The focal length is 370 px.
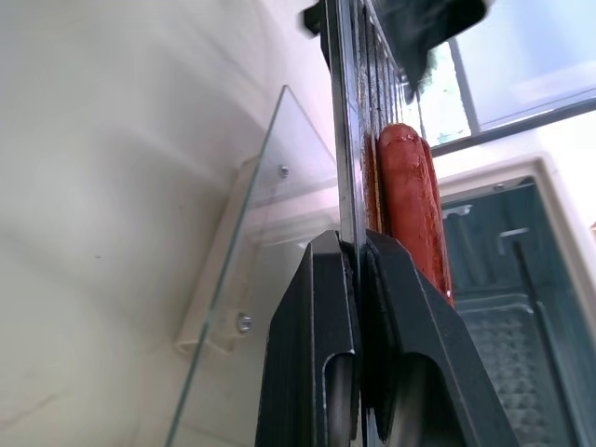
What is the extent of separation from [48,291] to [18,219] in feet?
0.093

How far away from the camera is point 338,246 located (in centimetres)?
7.7

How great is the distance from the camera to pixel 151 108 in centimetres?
20.5

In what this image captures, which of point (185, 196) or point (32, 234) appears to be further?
point (185, 196)

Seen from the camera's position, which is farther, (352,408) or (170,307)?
(170,307)

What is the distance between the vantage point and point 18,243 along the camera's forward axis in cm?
12.8

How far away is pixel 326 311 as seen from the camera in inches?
2.46

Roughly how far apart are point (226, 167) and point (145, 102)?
0.070 metres

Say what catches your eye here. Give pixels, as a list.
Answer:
- open door [247,252]

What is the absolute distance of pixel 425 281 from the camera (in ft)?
0.222

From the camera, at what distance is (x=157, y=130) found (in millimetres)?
205

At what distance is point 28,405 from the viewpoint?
0.120m

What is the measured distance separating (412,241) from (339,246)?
3.8 cm

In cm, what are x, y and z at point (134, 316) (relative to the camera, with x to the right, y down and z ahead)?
(-7.0, 4.1, 16.2)

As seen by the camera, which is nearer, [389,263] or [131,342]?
[389,263]

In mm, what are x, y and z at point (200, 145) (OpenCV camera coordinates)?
(-60, -50, 237)

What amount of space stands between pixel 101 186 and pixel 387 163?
0.125m

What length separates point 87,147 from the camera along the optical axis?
0.531ft
